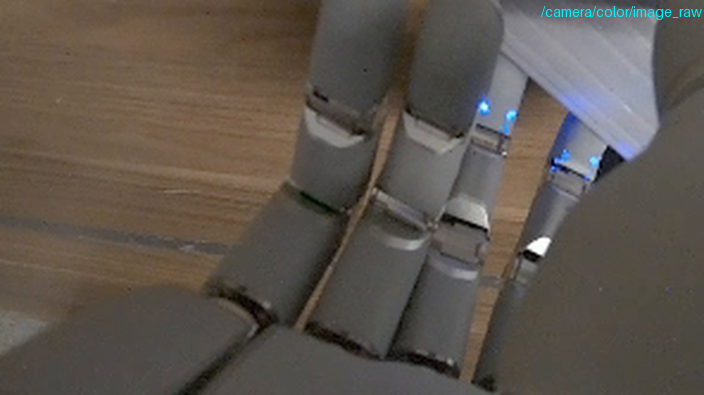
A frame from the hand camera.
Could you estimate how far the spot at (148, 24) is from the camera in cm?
Around 22.8 centimeters
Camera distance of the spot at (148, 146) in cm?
Around 30.2 centimeters
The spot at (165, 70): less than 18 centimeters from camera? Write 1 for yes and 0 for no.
0
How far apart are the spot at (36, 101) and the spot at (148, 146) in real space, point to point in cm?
Around 5.4 centimeters
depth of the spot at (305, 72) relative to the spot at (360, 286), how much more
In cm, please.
Around 10.2 centimeters
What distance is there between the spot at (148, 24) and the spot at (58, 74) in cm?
Around 7.5 centimeters
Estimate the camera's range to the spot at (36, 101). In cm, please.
Around 30.7 centimeters
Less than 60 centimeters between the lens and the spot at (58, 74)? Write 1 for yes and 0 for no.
1
